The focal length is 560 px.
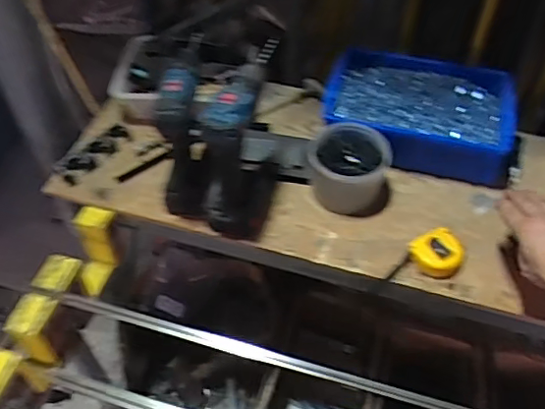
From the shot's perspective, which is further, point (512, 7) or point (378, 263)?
point (512, 7)

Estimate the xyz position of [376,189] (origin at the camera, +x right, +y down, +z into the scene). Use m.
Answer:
(0.163, -0.024, 0.877)

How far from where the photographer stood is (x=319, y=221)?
2.797ft

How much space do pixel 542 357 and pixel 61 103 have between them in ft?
3.582

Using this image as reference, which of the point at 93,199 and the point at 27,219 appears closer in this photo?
the point at 93,199

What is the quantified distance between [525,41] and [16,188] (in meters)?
1.554

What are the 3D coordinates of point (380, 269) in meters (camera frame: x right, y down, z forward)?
(0.154, 0.093, 0.797)

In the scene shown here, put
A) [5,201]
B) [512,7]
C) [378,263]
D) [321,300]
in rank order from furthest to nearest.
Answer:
[5,201]
[321,300]
[512,7]
[378,263]

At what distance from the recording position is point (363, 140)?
0.860 m

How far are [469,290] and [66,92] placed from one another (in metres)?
0.754

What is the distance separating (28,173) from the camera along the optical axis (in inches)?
71.90

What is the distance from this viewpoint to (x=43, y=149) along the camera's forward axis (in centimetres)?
114.2

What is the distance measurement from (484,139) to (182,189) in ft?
1.565

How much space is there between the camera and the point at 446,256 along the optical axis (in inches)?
30.87

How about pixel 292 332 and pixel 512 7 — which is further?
pixel 292 332

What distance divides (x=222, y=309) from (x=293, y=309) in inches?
6.51

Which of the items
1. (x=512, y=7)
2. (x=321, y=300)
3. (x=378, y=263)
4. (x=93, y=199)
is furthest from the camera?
(x=321, y=300)

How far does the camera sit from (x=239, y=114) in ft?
2.214

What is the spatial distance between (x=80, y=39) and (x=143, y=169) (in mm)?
2038

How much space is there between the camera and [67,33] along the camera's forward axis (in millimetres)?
2643

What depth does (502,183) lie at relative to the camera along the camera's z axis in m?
0.891

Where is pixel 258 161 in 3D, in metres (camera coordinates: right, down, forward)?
(-0.022, -0.068, 0.887)

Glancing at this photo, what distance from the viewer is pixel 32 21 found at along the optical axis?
0.876 meters
